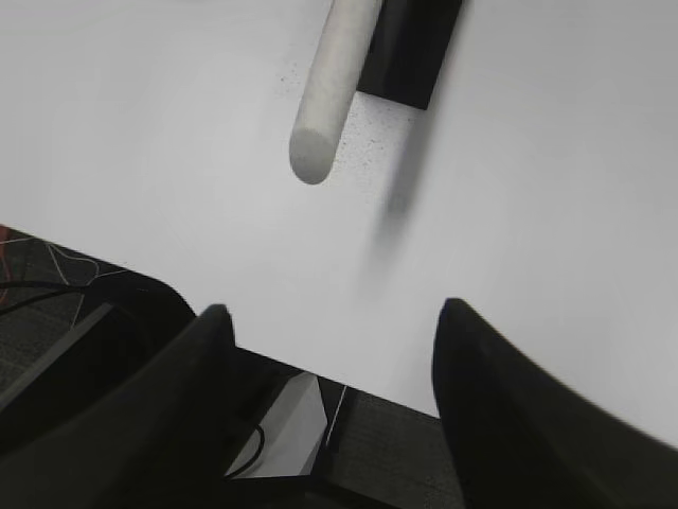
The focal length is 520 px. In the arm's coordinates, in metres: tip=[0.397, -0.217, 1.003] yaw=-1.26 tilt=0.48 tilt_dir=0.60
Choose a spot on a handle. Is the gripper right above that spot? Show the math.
Handle: at (352, 18)
Spot straight below the gripper: (379, 284)
Gap right in the picture ≈ -0.002 m
Gap up in the picture ≈ 0.110 m
Picture right, in the arm's axes = (cos(yaw), sin(yaw)) = (cos(-1.26), sin(-1.26)) = (0.306, -0.952)
Picture up, in the arm's axes = (-sin(yaw), cos(yaw)) = (0.952, 0.306)
Move = gap right × picture right + gap up × picture up = -0.002 × (0.306, -0.952) + 0.110 × (0.952, 0.306) = (0.104, 0.036) m
Goal = tip + move = (0.397, -0.217) + (0.104, 0.036) = (0.501, -0.181) m
Distance to move = √(0.104² + 0.036²) = 0.110 m
Lined up (within 0.02 m)? 0.110 ≥ 0.02, so no
